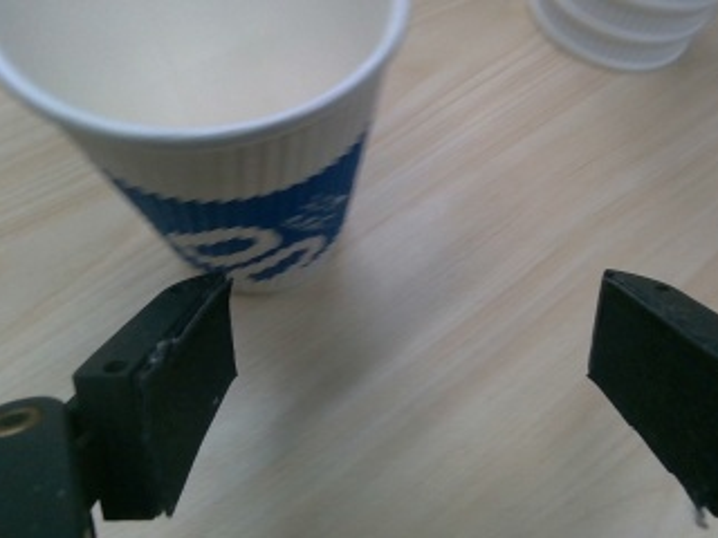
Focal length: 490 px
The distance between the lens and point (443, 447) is 14.7 centimetres.
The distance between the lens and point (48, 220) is 17.1 centimetres.
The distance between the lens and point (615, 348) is 7.7 centimetres.
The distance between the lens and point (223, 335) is 9.2 centimetres.
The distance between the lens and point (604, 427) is 15.2 centimetres.
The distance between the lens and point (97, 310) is 15.9 centimetres.
